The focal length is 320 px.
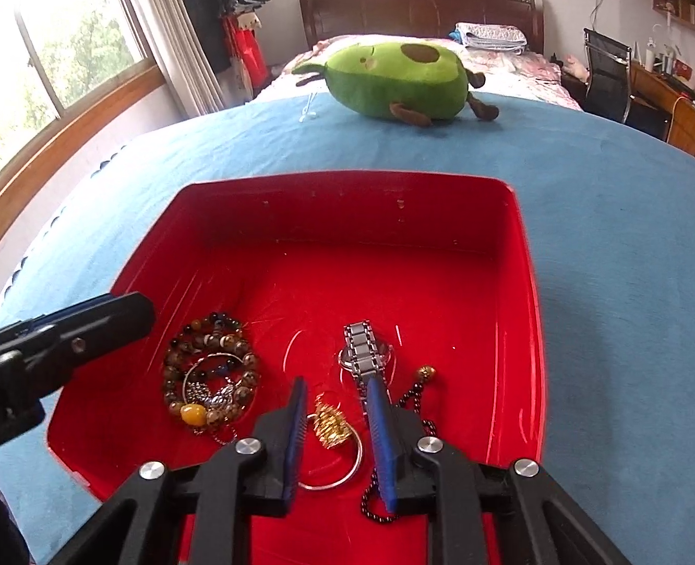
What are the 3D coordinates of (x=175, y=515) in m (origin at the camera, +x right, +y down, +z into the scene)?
(-0.043, 0.057, 0.055)

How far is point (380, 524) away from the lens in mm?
131

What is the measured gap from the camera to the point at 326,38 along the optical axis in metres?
1.96

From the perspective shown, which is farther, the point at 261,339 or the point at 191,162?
the point at 191,162

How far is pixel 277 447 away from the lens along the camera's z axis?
78 mm

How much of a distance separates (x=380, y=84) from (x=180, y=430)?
397 millimetres

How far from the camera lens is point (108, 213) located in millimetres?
390

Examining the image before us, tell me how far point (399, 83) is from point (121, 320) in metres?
0.36

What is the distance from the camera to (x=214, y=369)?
198 millimetres

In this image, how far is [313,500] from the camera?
144mm

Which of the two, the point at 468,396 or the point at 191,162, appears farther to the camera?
the point at 191,162

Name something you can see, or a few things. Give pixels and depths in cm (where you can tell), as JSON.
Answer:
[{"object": "silver ring", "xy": [337, 469]}, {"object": "red tray", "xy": [337, 203], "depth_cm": 22.2}, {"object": "silver watch", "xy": [363, 355], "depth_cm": 17.4}, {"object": "dark bead chain", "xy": [419, 387]}, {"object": "green avocado plush toy", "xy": [400, 80], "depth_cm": 31.7}, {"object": "gold pendant", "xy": [331, 425], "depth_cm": 16.7}]

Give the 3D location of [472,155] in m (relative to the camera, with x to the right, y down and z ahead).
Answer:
(0.133, -0.137, 0.305)

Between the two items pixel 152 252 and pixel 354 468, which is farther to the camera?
pixel 152 252

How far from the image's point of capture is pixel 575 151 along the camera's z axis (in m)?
0.30

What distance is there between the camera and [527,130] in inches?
13.02

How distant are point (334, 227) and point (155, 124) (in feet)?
5.86

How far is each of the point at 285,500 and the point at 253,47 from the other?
235.0cm
